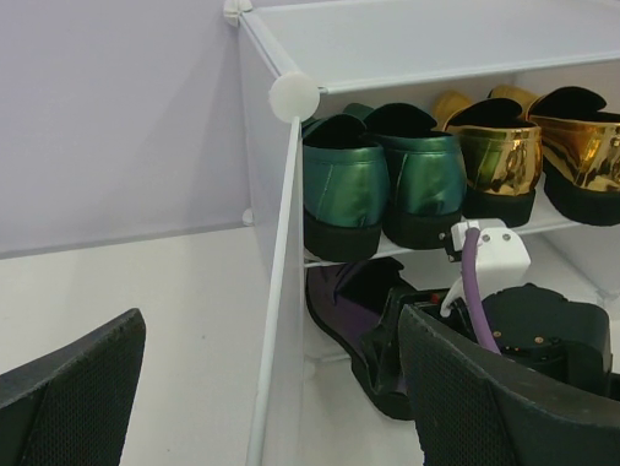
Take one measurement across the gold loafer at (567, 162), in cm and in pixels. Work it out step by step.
True span ≈ 13.6 cm
Endpoints: (566, 215), (569, 87)
Apparent span = √((569 - 566)² + (215 - 87)²) = 128 px
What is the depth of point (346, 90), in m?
0.359
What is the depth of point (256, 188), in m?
0.655
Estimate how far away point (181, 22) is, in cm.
58.9
